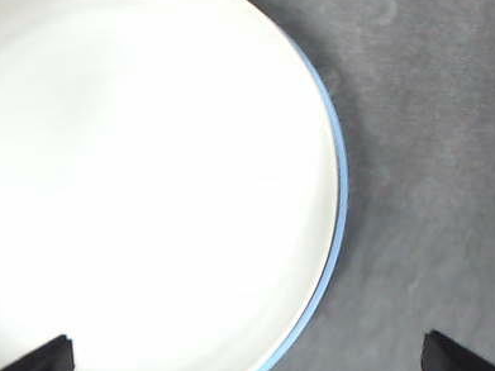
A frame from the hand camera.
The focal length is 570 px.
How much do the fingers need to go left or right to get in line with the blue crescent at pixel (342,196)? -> Right: 3.9 cm.
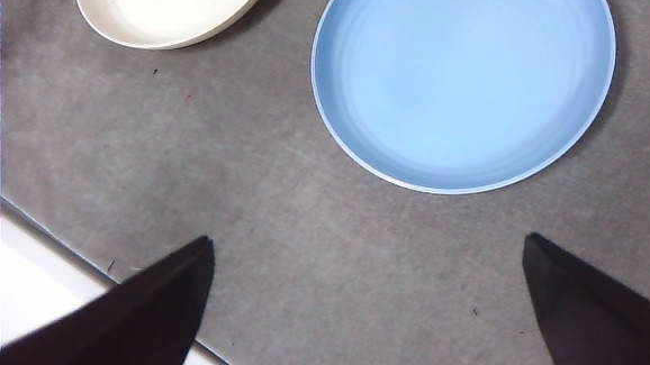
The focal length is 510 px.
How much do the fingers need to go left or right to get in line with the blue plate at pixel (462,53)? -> Right: 6.6 cm.
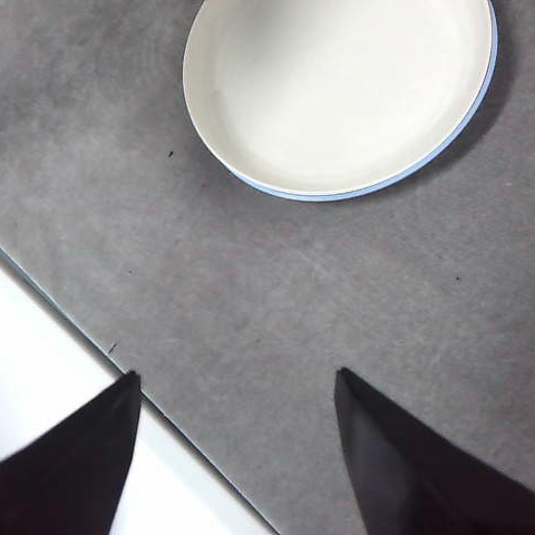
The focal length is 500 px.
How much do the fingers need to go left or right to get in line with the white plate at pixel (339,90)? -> Right: 7.2 cm.
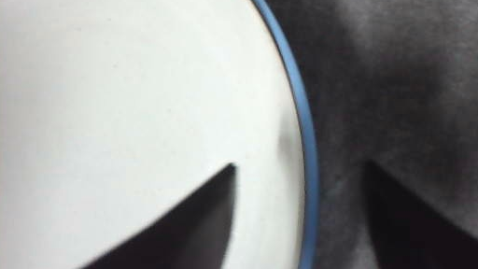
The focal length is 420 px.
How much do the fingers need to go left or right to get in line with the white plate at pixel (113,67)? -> Left: 7.6 cm.
